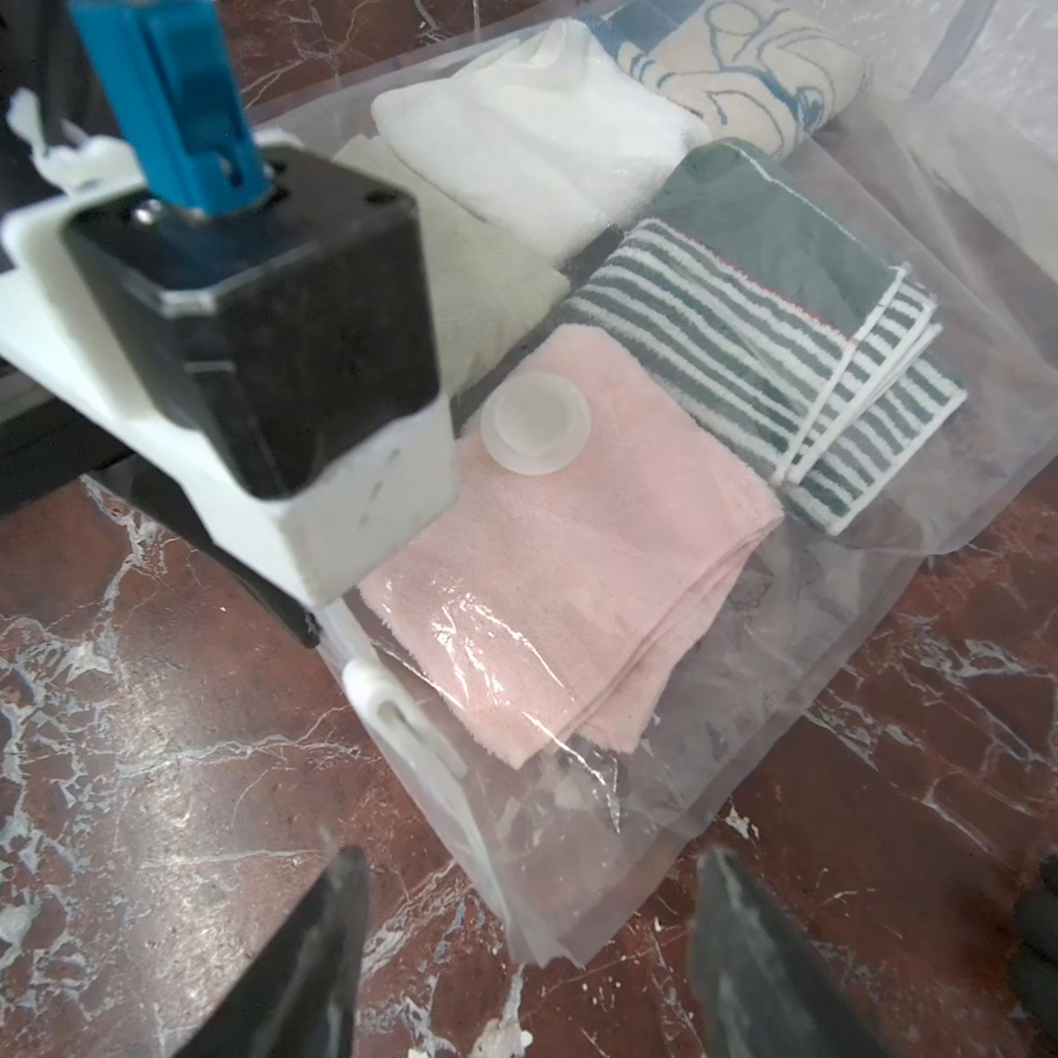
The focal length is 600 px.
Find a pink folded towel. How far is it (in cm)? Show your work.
Pixel: (582, 557)
Endpoints: (462, 721), (672, 399)
Size in the image = √((672 − 462)² + (721 − 399)²) = 384 px
True size ≈ 18.0 cm
Depth = focal length × true size / size in the image = 600 × 18.0 / 384 = 28.1 cm
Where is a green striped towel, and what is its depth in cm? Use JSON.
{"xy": [785, 368], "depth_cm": 33.3}
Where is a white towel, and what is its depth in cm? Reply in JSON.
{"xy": [529, 156], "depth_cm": 38.5}
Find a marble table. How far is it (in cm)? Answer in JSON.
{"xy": [163, 733], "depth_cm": 27.2}
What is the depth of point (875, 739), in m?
0.286
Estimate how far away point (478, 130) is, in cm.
39.0
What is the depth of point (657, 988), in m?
0.242
